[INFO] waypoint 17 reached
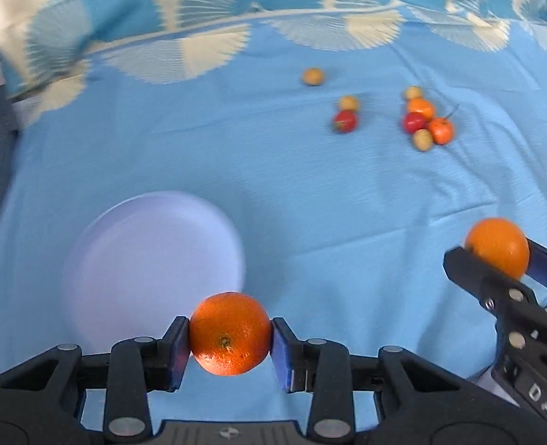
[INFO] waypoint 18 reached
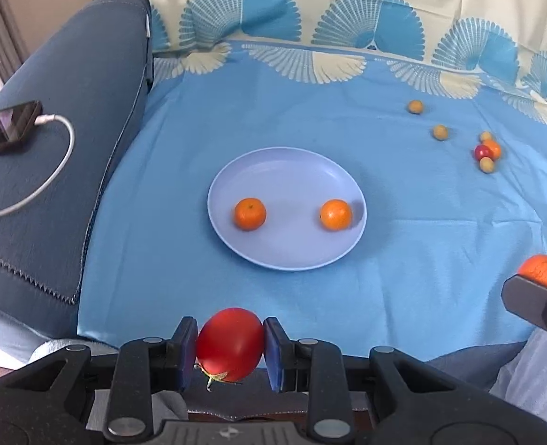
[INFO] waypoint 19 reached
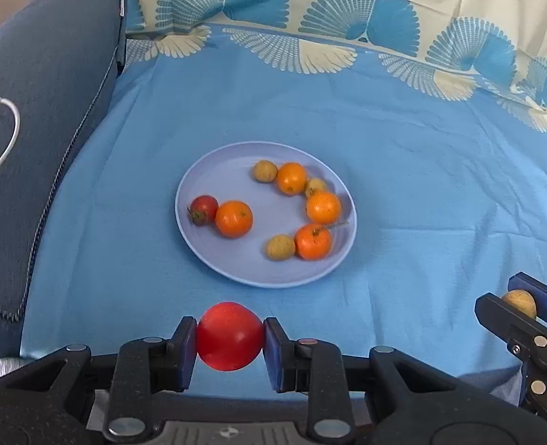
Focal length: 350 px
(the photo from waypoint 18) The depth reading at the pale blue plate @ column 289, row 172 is 0.477 metres.
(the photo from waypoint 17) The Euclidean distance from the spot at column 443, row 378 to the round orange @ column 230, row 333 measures 0.080 metres.
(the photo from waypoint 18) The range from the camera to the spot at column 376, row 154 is 0.525 metres.
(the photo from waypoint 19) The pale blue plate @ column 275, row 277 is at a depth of 0.341 metres.
